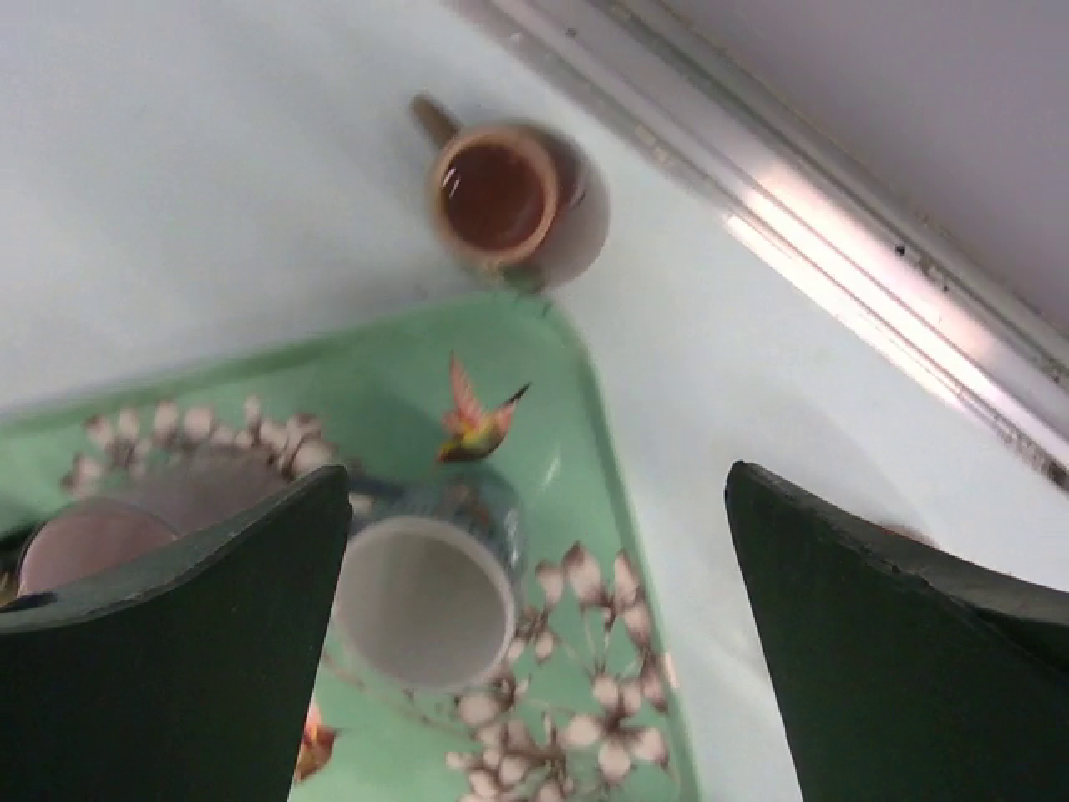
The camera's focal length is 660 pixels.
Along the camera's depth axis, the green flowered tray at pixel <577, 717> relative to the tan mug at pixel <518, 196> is farther.
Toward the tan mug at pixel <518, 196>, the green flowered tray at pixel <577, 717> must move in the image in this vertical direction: up.
